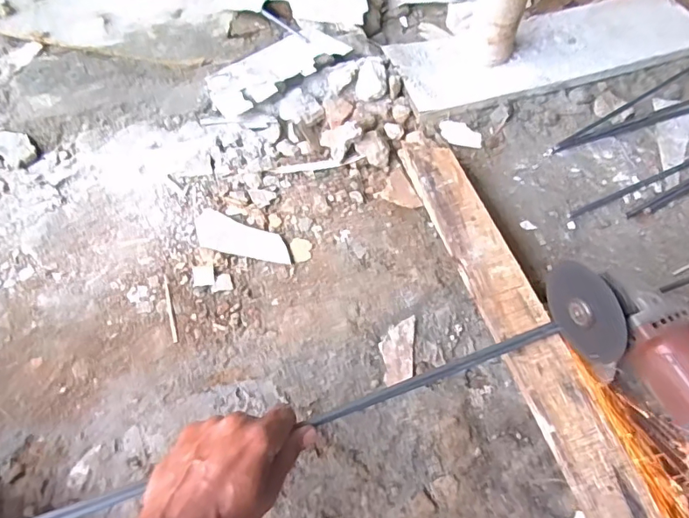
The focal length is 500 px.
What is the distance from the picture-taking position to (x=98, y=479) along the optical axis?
49.5cm

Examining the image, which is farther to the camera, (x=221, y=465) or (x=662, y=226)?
(x=662, y=226)

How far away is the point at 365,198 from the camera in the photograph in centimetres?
67.4

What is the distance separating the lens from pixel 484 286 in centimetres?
56.2

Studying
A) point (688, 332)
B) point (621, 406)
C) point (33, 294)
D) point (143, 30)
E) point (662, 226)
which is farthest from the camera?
point (143, 30)

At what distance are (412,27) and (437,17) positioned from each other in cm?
4.9

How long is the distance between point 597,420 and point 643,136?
0.479 meters

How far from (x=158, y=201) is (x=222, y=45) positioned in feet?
0.941

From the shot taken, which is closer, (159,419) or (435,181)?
(159,419)

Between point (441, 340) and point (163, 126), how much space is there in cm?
46.6

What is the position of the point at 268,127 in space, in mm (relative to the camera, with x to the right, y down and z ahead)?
(-105, -183, 700)

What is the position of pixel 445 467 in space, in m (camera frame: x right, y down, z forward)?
(0.105, 0.216, 0.523)

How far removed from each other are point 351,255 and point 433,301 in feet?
0.371

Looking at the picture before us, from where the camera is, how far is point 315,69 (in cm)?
73.7

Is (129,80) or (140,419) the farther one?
(129,80)

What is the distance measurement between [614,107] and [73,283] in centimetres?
78.6

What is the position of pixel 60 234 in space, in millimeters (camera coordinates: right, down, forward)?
(-340, -29, 604)

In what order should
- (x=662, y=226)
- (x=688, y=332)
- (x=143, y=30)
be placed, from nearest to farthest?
1. (x=688, y=332)
2. (x=662, y=226)
3. (x=143, y=30)

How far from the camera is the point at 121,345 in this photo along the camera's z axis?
55.7 centimetres

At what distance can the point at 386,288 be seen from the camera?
60.4 centimetres

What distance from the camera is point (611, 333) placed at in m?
0.453

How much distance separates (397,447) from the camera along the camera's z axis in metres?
0.523

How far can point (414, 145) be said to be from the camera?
2.199 feet
